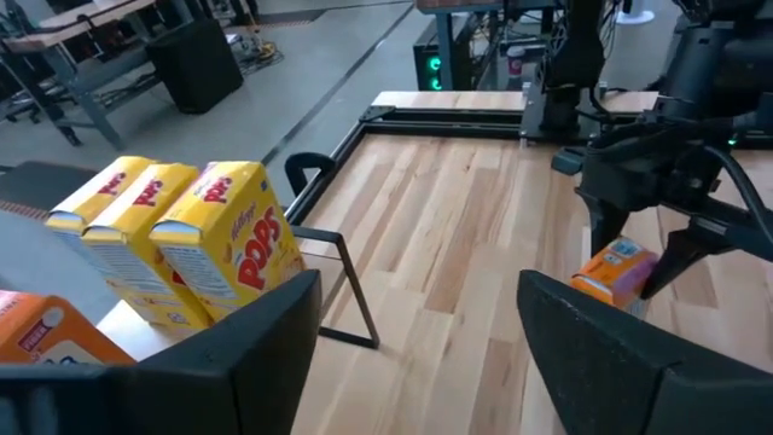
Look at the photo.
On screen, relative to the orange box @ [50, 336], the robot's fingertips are higher.
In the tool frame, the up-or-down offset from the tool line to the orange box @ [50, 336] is 70 millimetres down.
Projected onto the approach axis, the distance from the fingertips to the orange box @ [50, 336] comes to 71 millimetres.
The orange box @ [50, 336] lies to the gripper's left.
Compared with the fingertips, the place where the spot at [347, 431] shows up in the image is lower.
